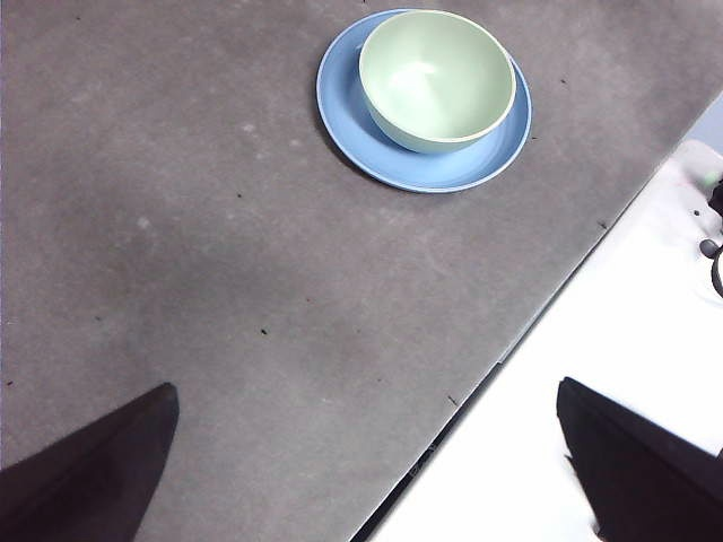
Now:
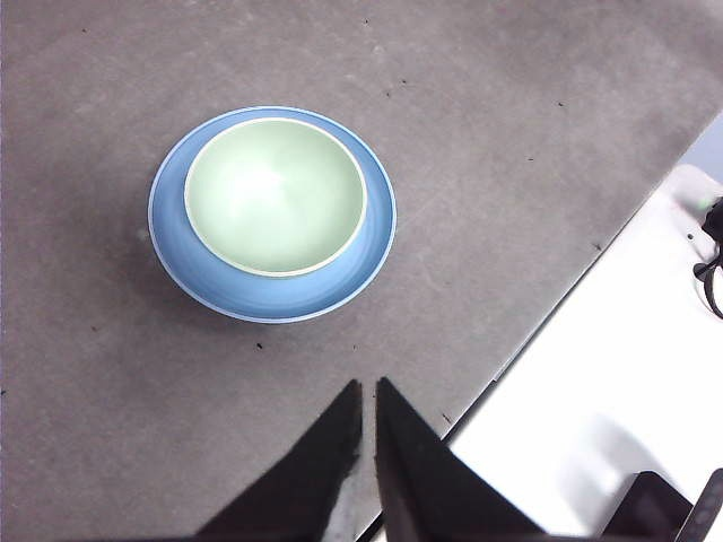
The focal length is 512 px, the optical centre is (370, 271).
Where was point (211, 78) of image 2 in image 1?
[208, 63]
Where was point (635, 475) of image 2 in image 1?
hidden
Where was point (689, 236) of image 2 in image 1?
[696, 213]
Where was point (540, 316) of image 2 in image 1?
[546, 297]
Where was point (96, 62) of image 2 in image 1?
[92, 50]
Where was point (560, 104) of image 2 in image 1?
[563, 81]
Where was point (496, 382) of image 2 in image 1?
[501, 364]
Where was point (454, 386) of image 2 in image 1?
[460, 368]
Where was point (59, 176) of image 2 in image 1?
[58, 166]
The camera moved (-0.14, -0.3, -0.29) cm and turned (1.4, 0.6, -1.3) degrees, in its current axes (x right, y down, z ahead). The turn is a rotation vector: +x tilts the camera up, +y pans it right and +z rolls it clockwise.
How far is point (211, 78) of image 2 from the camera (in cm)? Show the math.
Match in image 1: (208, 63)
Lens distortion: small
With the camera's turn undone = (208, 63) rotated by (-1.4, -0.6, 1.3) degrees = (208, 73)
Parallax in y = 73 - 78 = -5 px, too small to triangulate
Estimated depth ≈ 49.1 cm
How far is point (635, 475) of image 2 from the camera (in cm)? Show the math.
Match in image 1: hidden, so can't triangulate
Estimated depth ≈ 40.9 cm
